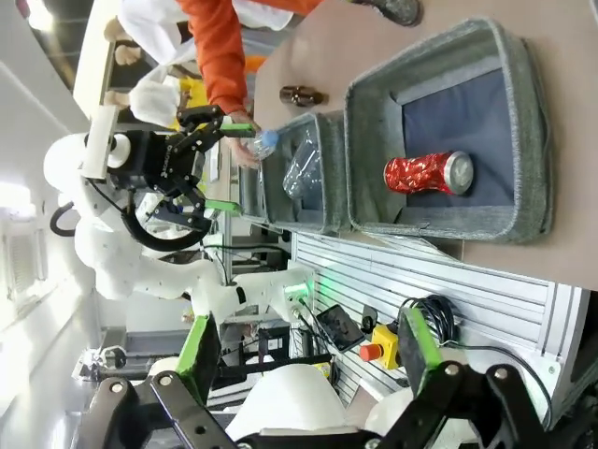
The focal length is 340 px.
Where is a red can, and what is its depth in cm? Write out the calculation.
Position in the image: (429, 174)
Opposite edges: (428, 154), (428, 190)
Span in the image = 190 - 154 = 36 px
Actual span ~ 4.6 cm
Distance from the camera = focal length * actual span / span in the image = 340 * 4.6 / 36 = 43.4 cm
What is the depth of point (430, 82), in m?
0.422
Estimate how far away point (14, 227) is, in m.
2.077
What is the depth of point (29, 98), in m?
2.123
